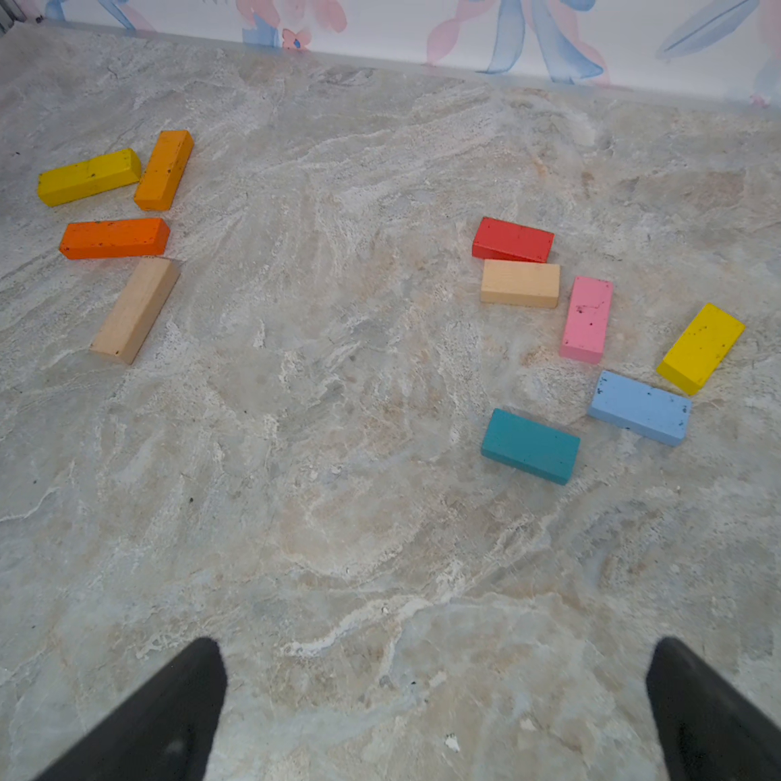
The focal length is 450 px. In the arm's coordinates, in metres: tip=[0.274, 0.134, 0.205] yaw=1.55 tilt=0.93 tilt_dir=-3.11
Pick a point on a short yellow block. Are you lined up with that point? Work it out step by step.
Short yellow block: pixel (709, 338)
Where the gripper would land if it went straight down: (463, 654)
Offset right in the picture ≈ 0.176 m
Offset up in the picture ≈ 0.189 m
Picture right, in the arm's axes = (cos(yaw), sin(yaw)) = (cos(1.55), sin(1.55)) = (0.021, 1.000)
Picture up, in the arm's axes = (-sin(yaw), cos(yaw)) = (-1.000, 0.021)
Move = offset right × picture right + offset up × picture up = 0.176 × (0.021, 1.000) + 0.189 × (-1.000, 0.021) = (-0.185, 0.180) m
New position = tip + move = (0.274, 0.134) + (-0.185, 0.180) = (0.089, 0.314) m
Distance to move = √((-0.185)² + 0.180²) = 0.258 m
Lined up (within 0.02 m)? 0.258 ≥ 0.02, so no
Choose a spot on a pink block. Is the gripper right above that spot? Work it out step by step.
Pink block: pixel (592, 293)
Where the gripper would land if it went straight down: (463, 654)
Offset right in the picture ≈ 0.100 m
Offset up in the picture ≈ 0.229 m
Picture right, in the arm's axes = (cos(yaw), sin(yaw)) = (cos(1.55), sin(1.55)) = (0.021, 1.000)
Picture up, in the arm's axes = (-sin(yaw), cos(yaw)) = (-1.000, 0.021)
Move = offset right × picture right + offset up × picture up = 0.100 × (0.021, 1.000) + 0.229 × (-1.000, 0.021) = (-0.227, 0.105) m
New position = tip + move = (0.274, 0.134) + (-0.227, 0.105) = (0.047, 0.239) m
Distance to move = √((-0.227)² + 0.105²) = 0.250 m
Lined up (within 0.02 m)? 0.250 ≥ 0.02, so no
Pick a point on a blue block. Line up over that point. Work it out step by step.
Blue block: pixel (628, 402)
Where the gripper would land if it went straight down: (463, 654)
Offset right in the picture ≈ 0.113 m
Offset up in the picture ≈ 0.143 m
Picture right, in the arm's axes = (cos(yaw), sin(yaw)) = (cos(1.55), sin(1.55)) = (0.021, 1.000)
Picture up, in the arm's axes = (-sin(yaw), cos(yaw)) = (-1.000, 0.021)
Move = offset right × picture right + offset up × picture up = 0.113 × (0.021, 1.000) + 0.143 × (-1.000, 0.021) = (-0.141, 0.116) m
New position = tip + move = (0.274, 0.134) + (-0.141, 0.116) = (0.133, 0.250) m
Distance to move = √((-0.141)² + 0.116²) = 0.183 m
Lined up before the move (within 0.02 m)? 0.183 ≥ 0.02, so no
